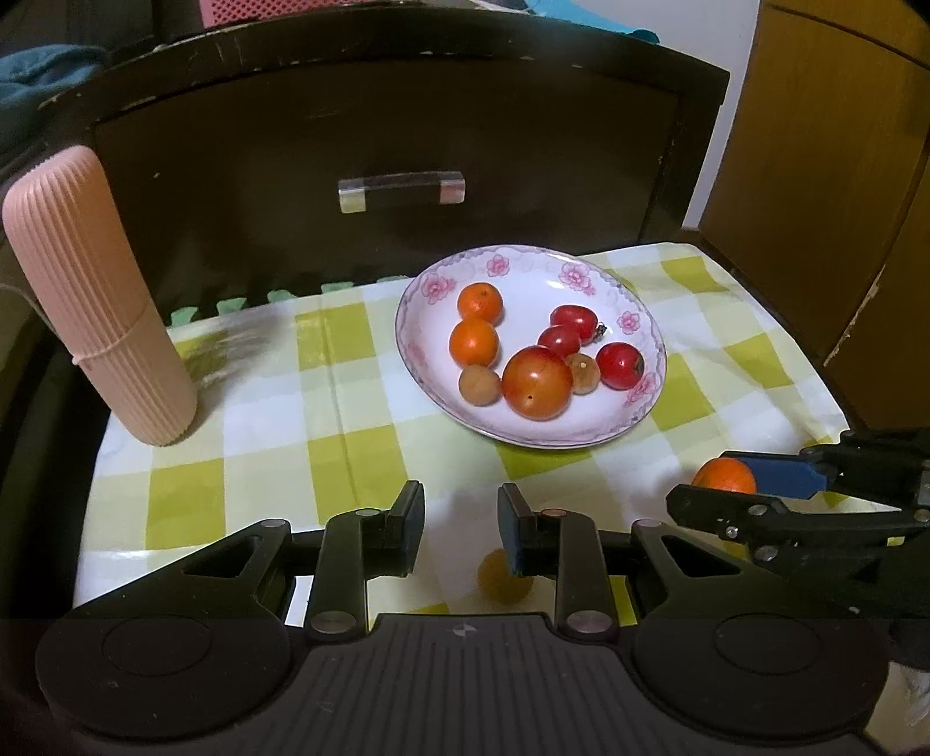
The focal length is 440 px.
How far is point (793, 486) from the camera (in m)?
0.145
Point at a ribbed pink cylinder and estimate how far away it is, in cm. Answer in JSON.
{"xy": [121, 310], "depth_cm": 16.7}
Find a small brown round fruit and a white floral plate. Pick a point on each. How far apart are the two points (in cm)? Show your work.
Small brown round fruit: pixel (479, 384), depth ≈ 26.1 cm
White floral plate: pixel (534, 279), depth ≈ 34.4 cm
Difference across the image ≈ 10.0 cm
Depth difference = 34.4 − 26.1 = 8.3 cm
Distance = √(difference across the image² + depth difference²) = √(10.0² + 8.3²) = 13.0 cm
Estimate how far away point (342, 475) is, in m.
0.247
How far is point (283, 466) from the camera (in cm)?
24.6
